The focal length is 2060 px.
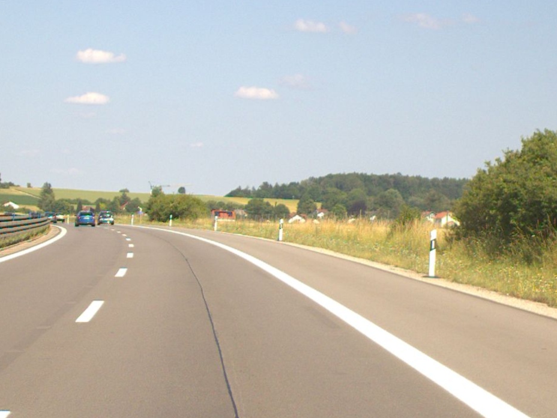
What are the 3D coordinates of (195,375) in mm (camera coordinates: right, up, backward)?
(-736, -1468, -18258)

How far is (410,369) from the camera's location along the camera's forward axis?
19.4m

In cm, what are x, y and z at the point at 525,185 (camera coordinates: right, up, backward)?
(636, 59, -5325)

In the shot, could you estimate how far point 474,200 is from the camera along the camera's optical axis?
67.3 m

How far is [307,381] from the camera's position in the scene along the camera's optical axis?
1778 cm

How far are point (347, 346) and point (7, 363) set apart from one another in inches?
173

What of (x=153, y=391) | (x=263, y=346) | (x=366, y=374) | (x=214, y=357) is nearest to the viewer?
(x=153, y=391)

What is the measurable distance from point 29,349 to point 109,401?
5.43 m

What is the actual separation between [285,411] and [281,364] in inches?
170

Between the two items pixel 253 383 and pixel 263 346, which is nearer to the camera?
pixel 253 383

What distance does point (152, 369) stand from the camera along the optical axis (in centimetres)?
1897

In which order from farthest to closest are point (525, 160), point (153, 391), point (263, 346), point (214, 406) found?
point (525, 160), point (263, 346), point (153, 391), point (214, 406)

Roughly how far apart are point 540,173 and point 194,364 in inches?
1364

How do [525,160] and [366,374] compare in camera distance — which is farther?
[525,160]

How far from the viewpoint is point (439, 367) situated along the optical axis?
1959 cm

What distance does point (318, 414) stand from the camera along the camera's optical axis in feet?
49.6

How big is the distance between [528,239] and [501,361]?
3208 cm

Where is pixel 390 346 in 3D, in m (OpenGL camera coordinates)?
(1.21, -1.48, -22.31)

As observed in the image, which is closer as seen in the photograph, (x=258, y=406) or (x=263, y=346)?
(x=258, y=406)

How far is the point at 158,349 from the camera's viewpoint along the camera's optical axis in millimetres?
21342

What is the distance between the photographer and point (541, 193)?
172 feet

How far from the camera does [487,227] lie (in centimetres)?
6538

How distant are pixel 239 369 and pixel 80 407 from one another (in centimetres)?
400
